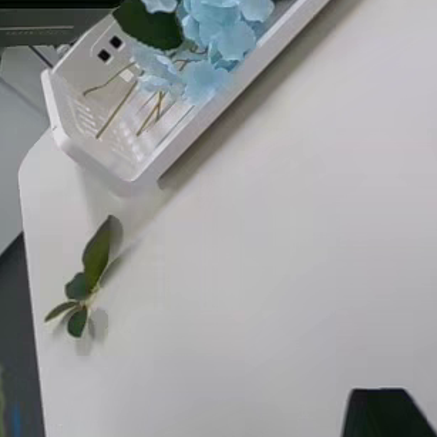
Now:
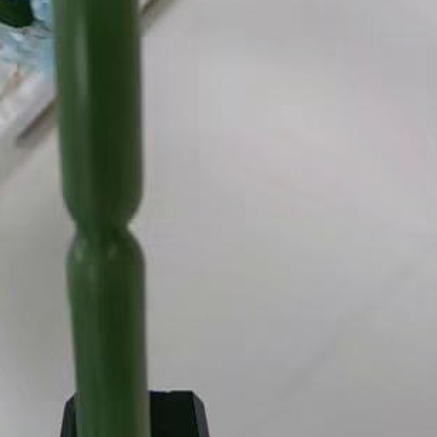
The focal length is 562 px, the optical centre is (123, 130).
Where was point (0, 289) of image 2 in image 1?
[143, 358]
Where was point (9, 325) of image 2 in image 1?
[154, 406]
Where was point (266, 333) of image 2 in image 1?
out of view
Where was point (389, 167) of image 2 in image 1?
out of view
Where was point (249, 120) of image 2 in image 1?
out of view
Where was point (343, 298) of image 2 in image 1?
out of view
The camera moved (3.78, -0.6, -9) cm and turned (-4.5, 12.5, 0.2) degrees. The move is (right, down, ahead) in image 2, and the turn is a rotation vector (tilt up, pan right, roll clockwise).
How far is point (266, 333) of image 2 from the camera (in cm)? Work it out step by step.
Same point in image 1: out of view, so can't triangulate
Depth by eye ≈ 36.5 cm
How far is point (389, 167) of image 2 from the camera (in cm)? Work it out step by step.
Same point in image 1: out of view, so can't triangulate
Depth by eye ≈ 37.5 cm
